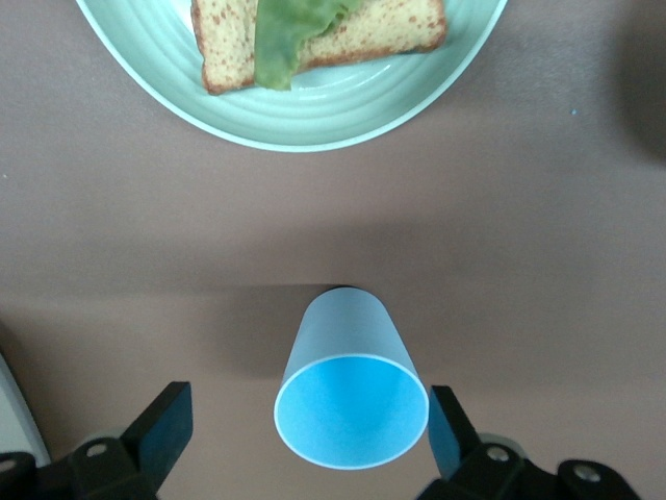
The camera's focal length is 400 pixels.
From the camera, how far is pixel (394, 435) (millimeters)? 220 mm
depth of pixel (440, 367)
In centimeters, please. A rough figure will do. 29 cm
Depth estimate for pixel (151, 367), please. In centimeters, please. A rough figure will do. 29 cm
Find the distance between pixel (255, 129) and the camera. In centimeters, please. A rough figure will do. 20 cm
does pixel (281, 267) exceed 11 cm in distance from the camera yes
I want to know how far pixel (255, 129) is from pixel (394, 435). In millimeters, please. 179 mm
